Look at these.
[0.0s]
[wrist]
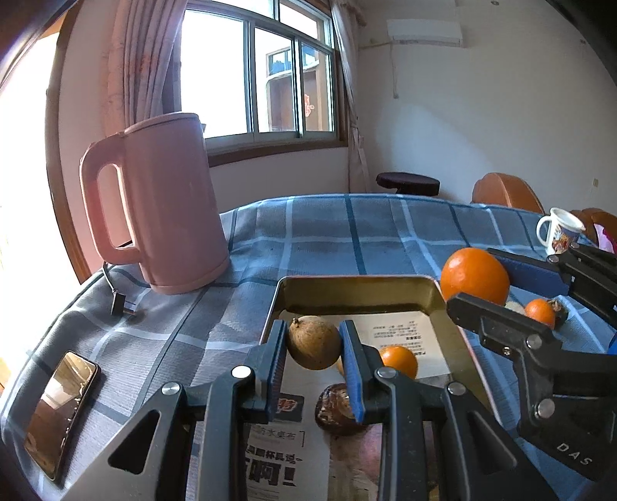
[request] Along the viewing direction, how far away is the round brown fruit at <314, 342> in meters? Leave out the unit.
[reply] 0.10
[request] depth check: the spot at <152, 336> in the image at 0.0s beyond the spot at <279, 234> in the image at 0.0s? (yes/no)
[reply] no
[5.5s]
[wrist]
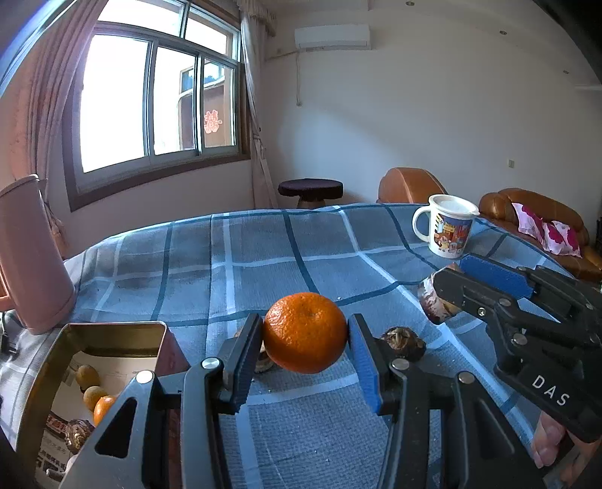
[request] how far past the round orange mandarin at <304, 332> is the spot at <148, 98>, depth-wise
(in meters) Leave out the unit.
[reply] 0.82
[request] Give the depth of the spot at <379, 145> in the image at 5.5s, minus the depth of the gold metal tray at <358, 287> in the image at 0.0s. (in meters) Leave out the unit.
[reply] 1.91
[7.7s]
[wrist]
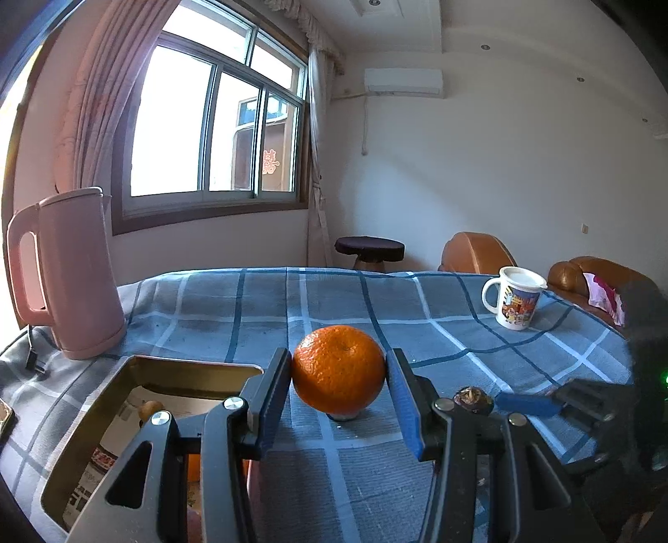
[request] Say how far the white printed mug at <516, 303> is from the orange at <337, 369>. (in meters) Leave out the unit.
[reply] 0.41
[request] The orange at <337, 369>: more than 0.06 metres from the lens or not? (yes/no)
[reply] yes
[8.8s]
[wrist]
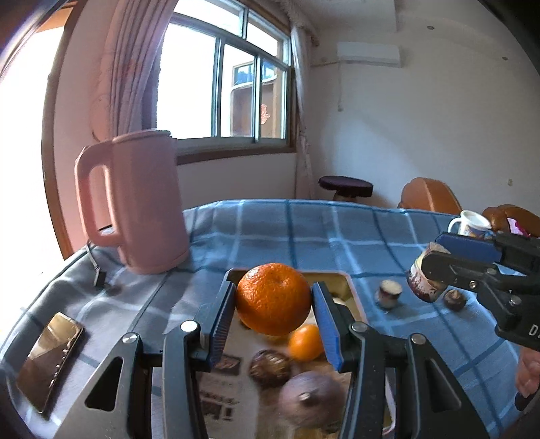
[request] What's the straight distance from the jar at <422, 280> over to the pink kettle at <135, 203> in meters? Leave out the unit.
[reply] 0.35
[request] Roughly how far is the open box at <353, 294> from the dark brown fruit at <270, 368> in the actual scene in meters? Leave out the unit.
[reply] 0.12
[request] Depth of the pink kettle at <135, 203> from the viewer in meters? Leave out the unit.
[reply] 0.26
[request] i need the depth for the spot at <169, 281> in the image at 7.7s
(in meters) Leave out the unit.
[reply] 0.38
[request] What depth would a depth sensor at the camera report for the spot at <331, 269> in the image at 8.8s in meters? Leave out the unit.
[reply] 0.33
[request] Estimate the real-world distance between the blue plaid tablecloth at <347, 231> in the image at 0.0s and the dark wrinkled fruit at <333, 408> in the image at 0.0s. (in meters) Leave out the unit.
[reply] 0.29
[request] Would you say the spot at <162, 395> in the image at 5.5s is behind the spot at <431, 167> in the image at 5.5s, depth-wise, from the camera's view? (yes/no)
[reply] no
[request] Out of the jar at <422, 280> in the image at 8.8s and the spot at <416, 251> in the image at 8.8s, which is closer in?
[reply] jar at <422, 280> in the image at 8.8s
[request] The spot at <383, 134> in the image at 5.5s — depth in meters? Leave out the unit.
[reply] 2.06
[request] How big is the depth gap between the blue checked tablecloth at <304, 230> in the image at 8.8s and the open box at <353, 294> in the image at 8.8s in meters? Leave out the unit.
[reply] 0.21
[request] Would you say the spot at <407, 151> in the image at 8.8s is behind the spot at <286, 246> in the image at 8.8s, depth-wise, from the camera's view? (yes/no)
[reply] yes
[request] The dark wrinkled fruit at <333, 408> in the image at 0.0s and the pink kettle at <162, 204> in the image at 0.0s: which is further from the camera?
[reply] pink kettle
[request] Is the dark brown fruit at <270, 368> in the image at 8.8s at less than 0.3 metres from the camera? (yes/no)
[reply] yes
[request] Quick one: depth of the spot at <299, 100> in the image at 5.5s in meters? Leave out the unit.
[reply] 2.10
